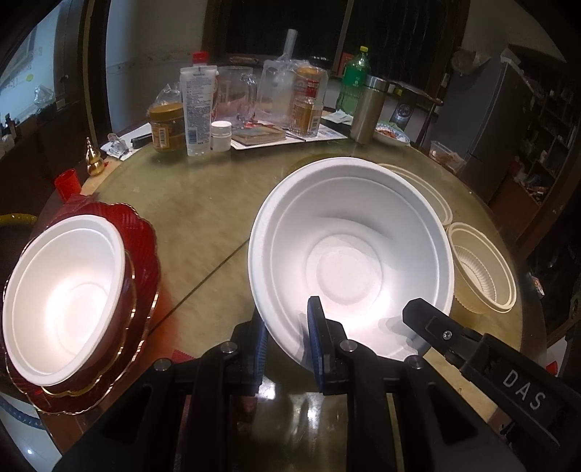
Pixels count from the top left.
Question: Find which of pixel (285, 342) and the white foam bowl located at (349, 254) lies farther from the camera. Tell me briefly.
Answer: The white foam bowl located at (349, 254) is the more distant one.

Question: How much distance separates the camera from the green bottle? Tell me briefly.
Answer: 64.1 centimetres.

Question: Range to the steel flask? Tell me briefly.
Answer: I'd estimate 45.5 centimetres.

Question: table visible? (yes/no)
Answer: Yes.

